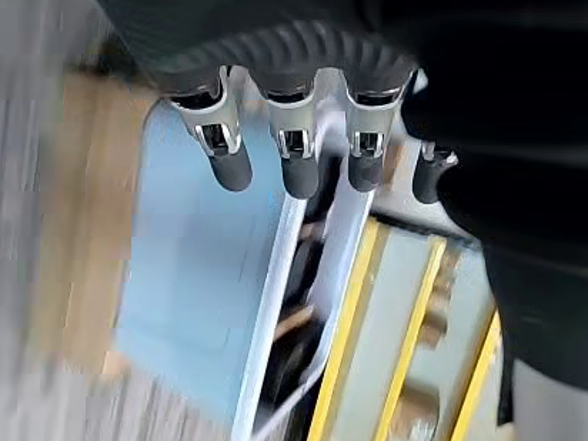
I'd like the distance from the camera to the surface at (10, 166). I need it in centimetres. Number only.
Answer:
60.3
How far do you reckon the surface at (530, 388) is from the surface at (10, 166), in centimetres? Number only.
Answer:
67.1
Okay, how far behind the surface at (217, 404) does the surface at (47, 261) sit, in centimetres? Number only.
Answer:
13.0
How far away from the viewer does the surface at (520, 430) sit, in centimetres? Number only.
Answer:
6.6
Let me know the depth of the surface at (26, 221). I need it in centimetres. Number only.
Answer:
64.0
